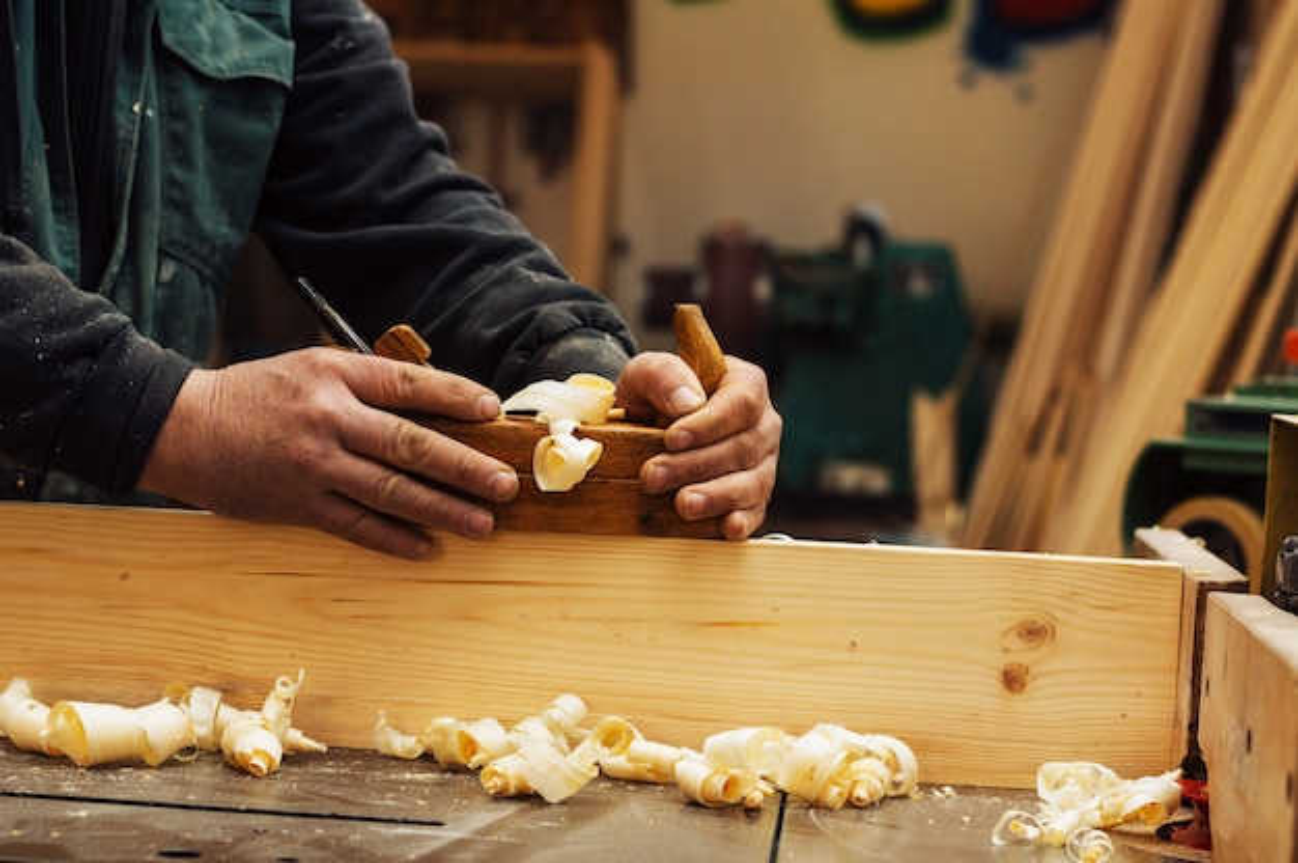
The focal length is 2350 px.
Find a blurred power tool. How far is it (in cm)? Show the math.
Pixel: (865, 359)
Endpoints: (855, 496), (876, 206)
Span in pixels = √((876 - 855)² + (496 - 206)²) = 291 px
Real span ≈ 33.0 cm
Depth = focal length · real span / span in pixels = 2350 · 33.0 / 291 = 266.5 cm
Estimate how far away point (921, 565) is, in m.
0.955
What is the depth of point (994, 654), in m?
0.955
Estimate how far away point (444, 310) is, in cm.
120.2
